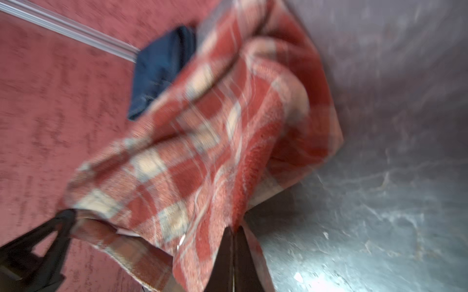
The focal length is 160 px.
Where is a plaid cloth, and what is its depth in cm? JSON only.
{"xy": [187, 152], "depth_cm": 26.9}
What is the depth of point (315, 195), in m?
0.180
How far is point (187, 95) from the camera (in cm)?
25.7
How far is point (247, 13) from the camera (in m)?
0.222
